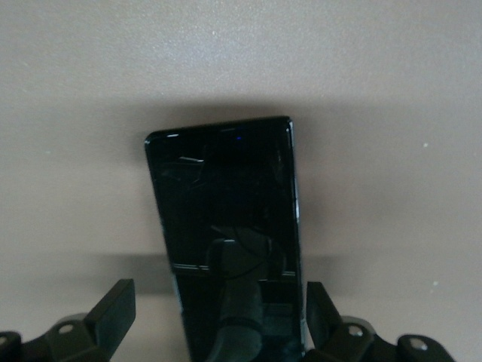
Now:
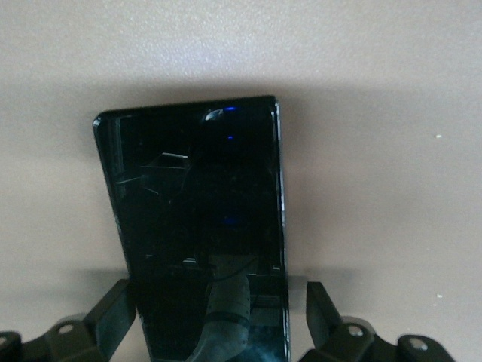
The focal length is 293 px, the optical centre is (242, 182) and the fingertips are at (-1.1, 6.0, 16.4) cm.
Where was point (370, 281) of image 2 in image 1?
[370, 269]
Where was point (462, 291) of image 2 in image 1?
[456, 279]
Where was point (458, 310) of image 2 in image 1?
[453, 296]
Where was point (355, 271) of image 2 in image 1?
[355, 260]
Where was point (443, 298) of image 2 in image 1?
[439, 285]
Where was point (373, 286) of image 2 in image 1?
[373, 274]
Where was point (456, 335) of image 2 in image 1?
[453, 320]
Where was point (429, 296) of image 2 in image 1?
[426, 283]
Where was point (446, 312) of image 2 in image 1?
[442, 298]
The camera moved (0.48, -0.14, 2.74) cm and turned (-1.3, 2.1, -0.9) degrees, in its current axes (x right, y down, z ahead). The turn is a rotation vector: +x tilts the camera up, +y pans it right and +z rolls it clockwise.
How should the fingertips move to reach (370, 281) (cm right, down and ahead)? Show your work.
Match in image 1: (370, 269)
Lens distortion: small
Without the rotation = (370, 269) rotated by (1.3, -2.1, 0.9) degrees = (355, 262)
Disparity in y = 262 - 281 = -19 px
Pixels from centre = 262 - 182 = 80 px
Depth = (focal length * move down - pixels from centre * move ahead) / disparity = (293 * (-0.14) - 80 * 2.74) / (-19) = (-41.02 - 219.2) / (-19) = -260.22 / (-19) = 13.7 cm
Right of the camera = (x - centre x) * depth / focal length = (370 - 242) * 13.7 / 293 = 6.0 cm
Down from the camera = (y - centre y) * depth / focal length = (281 - 182) * 13.7 / 293 = 4.6 cm
From the fingertips = (right, down, depth) - fingertips = (6.0, 4.6, 13.7) - (-1.1, 6.0, 16.4) = (7.1, -1.4, -2.7) cm
If I closed now, would that point be between the fingertips? no
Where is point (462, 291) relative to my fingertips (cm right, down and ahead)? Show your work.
Match in image 1: (456, 279)
Lens distortion: small
Without the rotation = (456, 279) rotated by (1.3, -2.1, 0.9) degrees = (437, 272)
Disparity in x = 437 - 462 = -25 px
Pixels from centre = 437 - 242 = 195 px
Depth = (focal length * move right - pixels from centre * move ahead) / disparity = (293 * 0.48 - 195 * 2.74) / (-25) = (140.64 - 534.3) / (-25) = -393.66 / (-25) = 15.7 cm
Right of the camera = (x - centre x) * depth / focal length = (462 - 242) * 15.7 / 293 = 11.8 cm
Down from the camera = (y - centre y) * depth / focal length = (291 - 182) * 15.7 / 293 = 5.8 cm
From the fingertips = (right, down, depth) - fingertips = (11.8, 5.8, 15.7) - (-1.1, 6.0, 16.4) = (12.9, -0.2, -0.7) cm
If I closed now, would that point be between the fingertips? no
